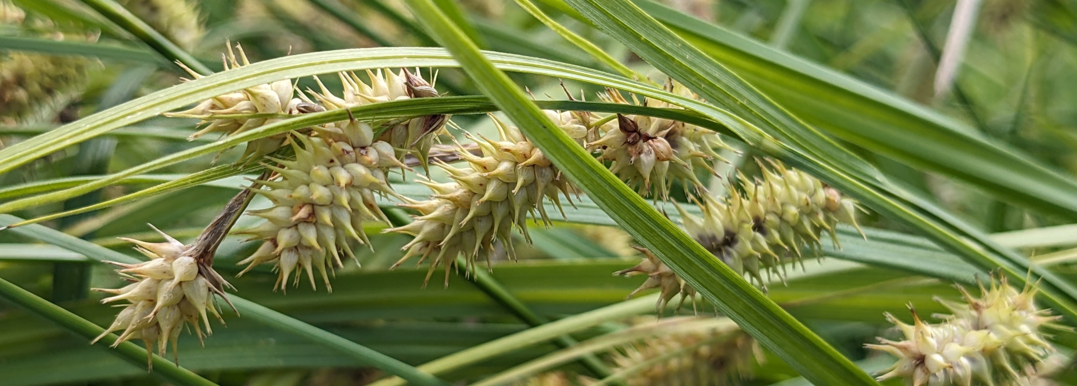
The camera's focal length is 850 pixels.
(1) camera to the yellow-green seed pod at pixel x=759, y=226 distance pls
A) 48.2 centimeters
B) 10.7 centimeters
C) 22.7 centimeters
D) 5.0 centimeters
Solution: B
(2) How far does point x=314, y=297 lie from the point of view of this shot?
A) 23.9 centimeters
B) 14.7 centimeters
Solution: B
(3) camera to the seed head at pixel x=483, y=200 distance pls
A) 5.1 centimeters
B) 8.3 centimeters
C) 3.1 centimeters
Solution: B
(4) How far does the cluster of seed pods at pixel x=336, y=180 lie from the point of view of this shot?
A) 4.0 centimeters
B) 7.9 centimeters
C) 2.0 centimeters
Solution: B
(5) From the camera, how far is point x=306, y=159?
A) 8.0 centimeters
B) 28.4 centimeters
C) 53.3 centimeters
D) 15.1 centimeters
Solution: A
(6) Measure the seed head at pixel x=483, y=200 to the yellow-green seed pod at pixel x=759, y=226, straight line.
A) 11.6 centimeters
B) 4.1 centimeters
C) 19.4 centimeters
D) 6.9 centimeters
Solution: B
